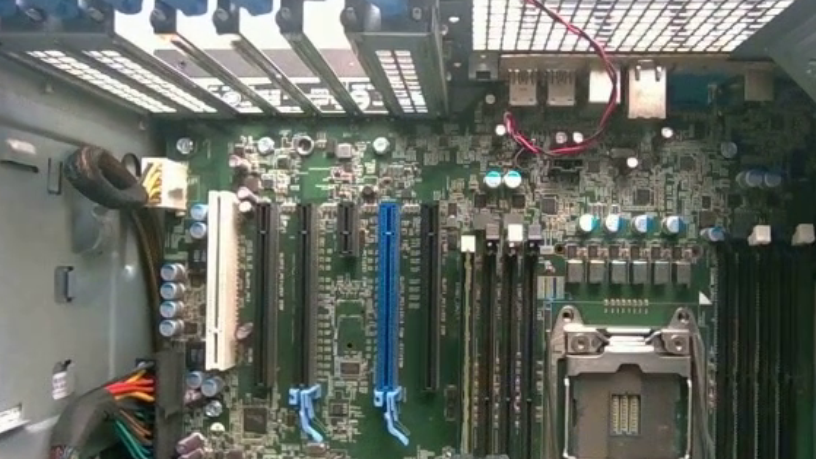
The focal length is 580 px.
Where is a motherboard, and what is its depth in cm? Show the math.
Position in the image: (408, 301)
Edge pixels: (161, 328), (809, 328)
Apparent size = 809 - 161 = 648 px
Real size ≈ 31.7 cm
Depth = focal length * real size / apparent size = 580 * 31.7 / 648 = 28.4 cm
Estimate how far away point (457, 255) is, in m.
0.285
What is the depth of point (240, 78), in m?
0.229
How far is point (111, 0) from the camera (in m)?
0.175
